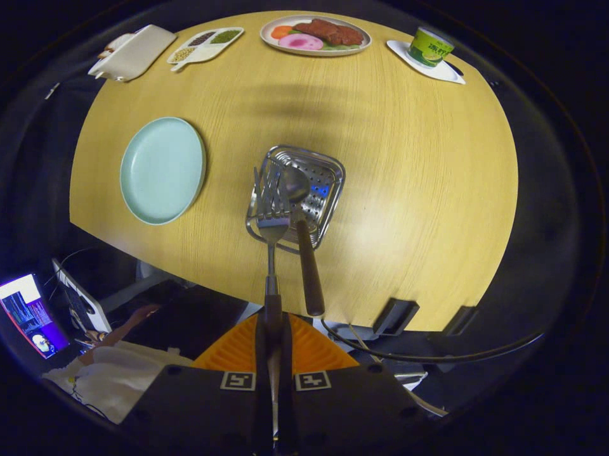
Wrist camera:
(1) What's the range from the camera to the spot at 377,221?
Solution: About 27.9 centimeters from the camera.
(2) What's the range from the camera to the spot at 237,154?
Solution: About 27.8 centimeters from the camera.
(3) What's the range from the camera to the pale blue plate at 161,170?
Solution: About 28.6 centimeters from the camera.
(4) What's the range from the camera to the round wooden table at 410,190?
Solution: About 26.8 centimeters from the camera.
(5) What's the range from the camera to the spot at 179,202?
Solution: About 29.3 centimeters from the camera.
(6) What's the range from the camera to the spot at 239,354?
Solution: About 7.9 centimeters from the camera.
